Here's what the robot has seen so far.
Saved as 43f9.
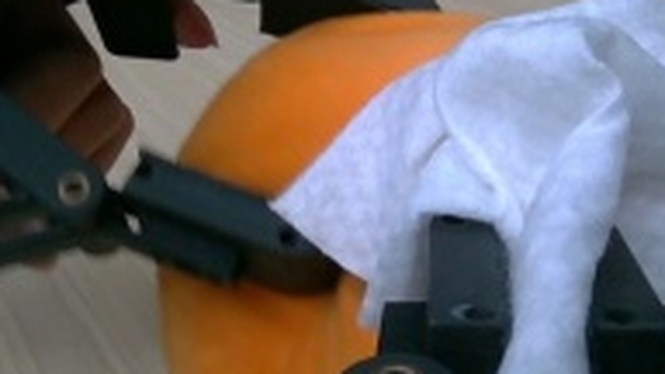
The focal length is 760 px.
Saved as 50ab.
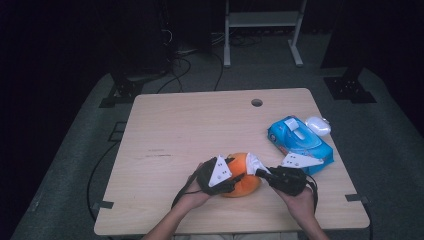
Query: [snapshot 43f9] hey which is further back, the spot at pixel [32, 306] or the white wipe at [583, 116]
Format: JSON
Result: {"estimate": "spot at pixel [32, 306]"}
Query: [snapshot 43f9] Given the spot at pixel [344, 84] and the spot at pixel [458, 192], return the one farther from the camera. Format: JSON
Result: {"estimate": "spot at pixel [344, 84]"}
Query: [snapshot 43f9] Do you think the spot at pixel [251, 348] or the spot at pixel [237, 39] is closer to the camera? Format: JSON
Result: {"estimate": "spot at pixel [251, 348]"}
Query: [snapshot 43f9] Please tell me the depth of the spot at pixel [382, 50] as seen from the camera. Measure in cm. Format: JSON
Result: {"estimate_cm": 14}
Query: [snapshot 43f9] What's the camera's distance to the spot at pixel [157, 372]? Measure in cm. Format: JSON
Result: {"estimate_cm": 25}
